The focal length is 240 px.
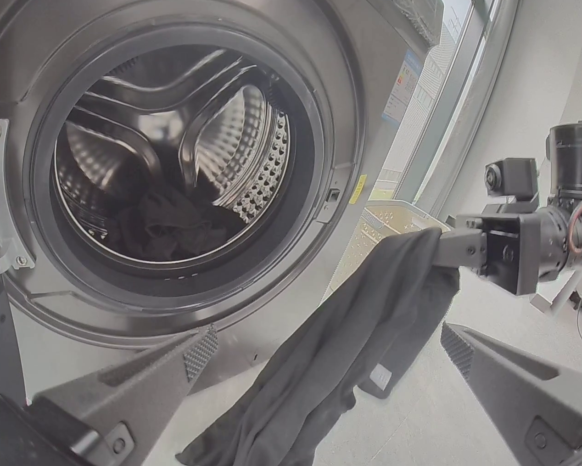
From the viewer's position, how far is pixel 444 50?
1.226 metres

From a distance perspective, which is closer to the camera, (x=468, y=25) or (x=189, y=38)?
(x=189, y=38)

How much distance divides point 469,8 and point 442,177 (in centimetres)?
151.4

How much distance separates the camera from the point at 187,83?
1.259 feet

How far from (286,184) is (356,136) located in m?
0.127

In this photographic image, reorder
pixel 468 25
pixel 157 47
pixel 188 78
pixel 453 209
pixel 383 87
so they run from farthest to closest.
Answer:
1. pixel 453 209
2. pixel 468 25
3. pixel 188 78
4. pixel 383 87
5. pixel 157 47

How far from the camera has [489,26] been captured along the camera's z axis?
111.0 centimetres

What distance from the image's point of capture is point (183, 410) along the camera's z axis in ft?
1.394

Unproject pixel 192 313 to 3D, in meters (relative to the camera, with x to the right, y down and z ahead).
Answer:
(-0.139, 0.113, 0.320)

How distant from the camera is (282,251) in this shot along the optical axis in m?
0.363

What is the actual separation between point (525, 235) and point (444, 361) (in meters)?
0.850

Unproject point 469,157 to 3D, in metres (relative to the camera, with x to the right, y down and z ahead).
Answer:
(1.611, -0.668, 1.727)

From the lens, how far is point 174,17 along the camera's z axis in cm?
12.6

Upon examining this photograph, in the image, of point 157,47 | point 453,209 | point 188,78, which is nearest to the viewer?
point 157,47

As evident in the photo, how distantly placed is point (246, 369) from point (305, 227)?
399 millimetres

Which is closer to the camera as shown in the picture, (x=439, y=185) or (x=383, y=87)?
(x=383, y=87)

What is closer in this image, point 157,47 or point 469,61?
point 157,47

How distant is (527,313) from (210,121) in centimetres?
188.2

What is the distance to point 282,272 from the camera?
15.56 inches

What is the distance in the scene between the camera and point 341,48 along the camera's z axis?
210 millimetres

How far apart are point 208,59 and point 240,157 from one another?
25.1 centimetres

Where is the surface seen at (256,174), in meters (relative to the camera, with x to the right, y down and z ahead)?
(-0.087, -0.145, 0.583)

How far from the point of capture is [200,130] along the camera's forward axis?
454 millimetres
